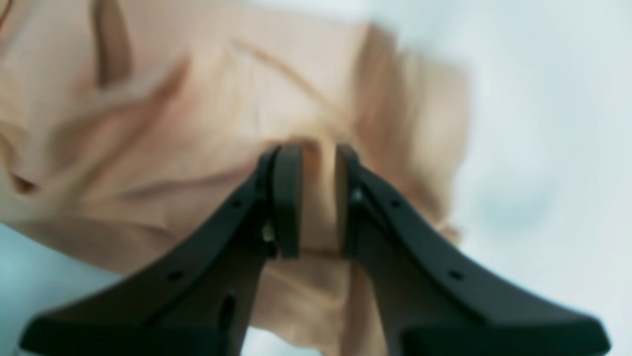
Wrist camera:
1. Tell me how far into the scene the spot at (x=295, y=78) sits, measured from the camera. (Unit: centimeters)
Depth: 12.6 centimeters.
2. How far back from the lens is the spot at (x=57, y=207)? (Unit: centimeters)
12.9 centimeters or so.
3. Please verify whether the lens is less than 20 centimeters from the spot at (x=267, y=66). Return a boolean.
True
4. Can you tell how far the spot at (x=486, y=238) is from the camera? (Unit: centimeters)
The camera is 14.0 centimeters from the spot at (x=486, y=238).
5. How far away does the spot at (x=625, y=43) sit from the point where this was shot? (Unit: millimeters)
The depth is 139 millimeters.
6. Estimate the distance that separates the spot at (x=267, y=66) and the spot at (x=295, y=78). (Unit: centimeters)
1.5 centimeters or so.
